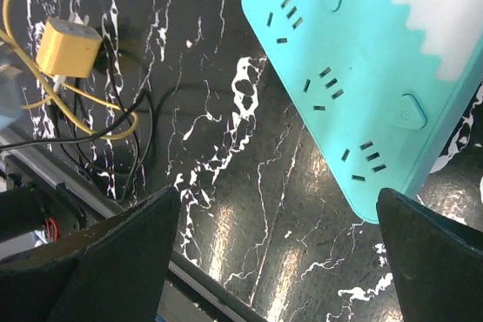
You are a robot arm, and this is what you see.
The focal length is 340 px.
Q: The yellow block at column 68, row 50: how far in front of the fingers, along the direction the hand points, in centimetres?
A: 17.9 cm
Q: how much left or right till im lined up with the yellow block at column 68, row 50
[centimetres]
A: 18.6 cm left
